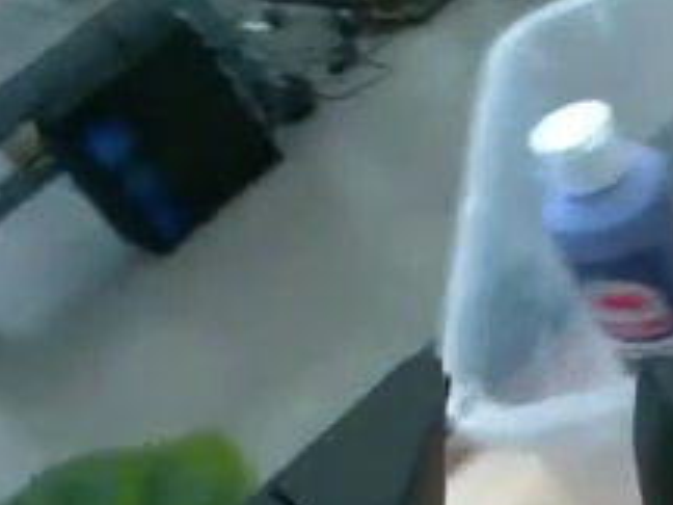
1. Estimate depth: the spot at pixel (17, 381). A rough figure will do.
The camera is 3.0 m from the spot at pixel (17, 381).
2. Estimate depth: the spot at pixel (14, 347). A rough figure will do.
The camera is 3.2 m from the spot at pixel (14, 347).
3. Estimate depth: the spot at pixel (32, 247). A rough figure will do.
The camera is 3.7 m from the spot at pixel (32, 247).
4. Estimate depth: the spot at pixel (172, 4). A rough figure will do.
The camera is 3.1 m from the spot at pixel (172, 4).
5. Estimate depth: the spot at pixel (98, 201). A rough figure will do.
The camera is 3.1 m from the spot at pixel (98, 201).
